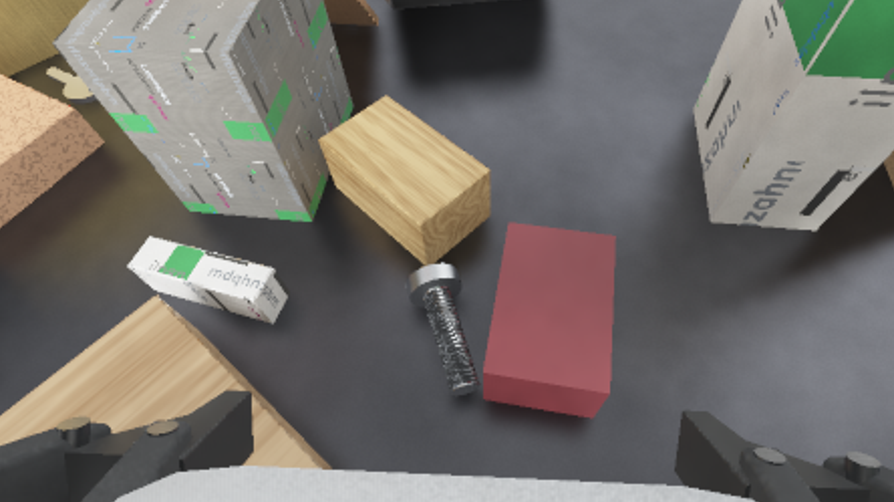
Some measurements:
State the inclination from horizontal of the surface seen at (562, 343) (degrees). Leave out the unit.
0
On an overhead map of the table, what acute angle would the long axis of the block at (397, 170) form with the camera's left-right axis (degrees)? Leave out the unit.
46
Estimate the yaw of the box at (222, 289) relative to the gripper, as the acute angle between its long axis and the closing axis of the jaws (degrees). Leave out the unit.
14
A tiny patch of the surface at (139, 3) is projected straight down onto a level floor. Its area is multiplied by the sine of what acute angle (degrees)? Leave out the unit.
90
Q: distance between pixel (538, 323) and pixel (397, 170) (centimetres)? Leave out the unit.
9.1
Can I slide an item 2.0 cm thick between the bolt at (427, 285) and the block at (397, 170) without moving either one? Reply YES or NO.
NO
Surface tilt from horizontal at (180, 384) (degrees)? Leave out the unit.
0
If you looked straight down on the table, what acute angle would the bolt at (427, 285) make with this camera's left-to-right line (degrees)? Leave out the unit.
74
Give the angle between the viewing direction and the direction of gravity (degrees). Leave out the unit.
33
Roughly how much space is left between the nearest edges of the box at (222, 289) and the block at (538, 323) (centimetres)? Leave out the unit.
9.3
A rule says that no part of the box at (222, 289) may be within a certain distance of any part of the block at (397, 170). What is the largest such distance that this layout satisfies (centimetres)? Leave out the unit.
5.2
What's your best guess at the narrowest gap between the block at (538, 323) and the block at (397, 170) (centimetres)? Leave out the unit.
2.3
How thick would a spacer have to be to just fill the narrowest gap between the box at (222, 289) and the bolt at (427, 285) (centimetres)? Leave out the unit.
5.4
